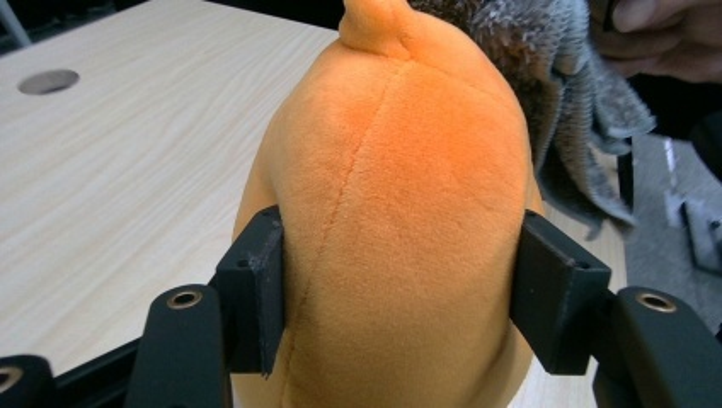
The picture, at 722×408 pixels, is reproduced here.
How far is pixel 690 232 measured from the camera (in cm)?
117.6

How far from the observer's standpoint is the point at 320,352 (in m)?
0.082

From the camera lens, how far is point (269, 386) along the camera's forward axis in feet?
0.291

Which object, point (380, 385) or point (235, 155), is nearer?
point (380, 385)

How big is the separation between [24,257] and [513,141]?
280 millimetres

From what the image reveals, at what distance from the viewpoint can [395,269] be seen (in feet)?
0.266

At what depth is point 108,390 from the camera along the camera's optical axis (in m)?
0.061

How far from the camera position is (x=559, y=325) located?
0.072 m

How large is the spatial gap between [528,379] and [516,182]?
0.147 meters

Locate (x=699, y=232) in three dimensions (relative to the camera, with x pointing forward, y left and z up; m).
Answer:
(1.173, -1.081, -0.089)

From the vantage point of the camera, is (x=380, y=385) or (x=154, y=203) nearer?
(x=380, y=385)

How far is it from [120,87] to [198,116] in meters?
0.099

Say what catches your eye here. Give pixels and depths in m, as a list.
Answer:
- toy (401, 211): 0.083 m

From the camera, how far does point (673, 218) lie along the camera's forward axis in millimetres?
1218

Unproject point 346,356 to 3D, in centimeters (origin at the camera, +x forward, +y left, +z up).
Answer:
(8.2, 0.3, -3.4)

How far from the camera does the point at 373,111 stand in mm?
87

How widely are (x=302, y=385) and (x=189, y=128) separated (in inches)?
11.34

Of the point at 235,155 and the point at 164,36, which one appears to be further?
the point at 164,36
